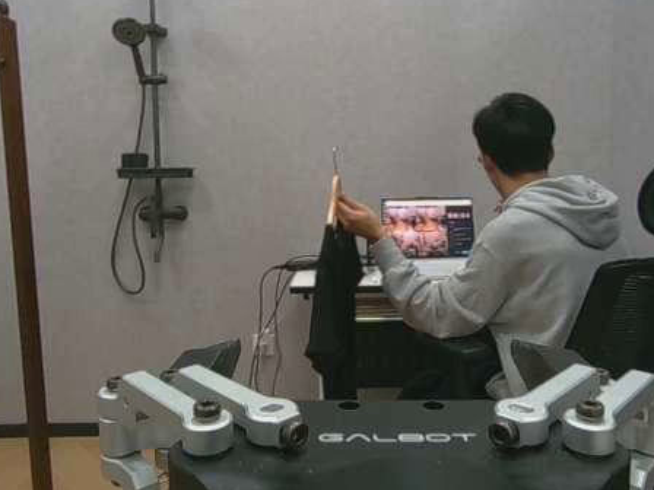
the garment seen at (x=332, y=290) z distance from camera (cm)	119
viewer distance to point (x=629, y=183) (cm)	206
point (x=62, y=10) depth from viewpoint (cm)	224
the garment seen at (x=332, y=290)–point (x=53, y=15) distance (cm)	182
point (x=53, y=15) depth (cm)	224
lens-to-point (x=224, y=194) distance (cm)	231
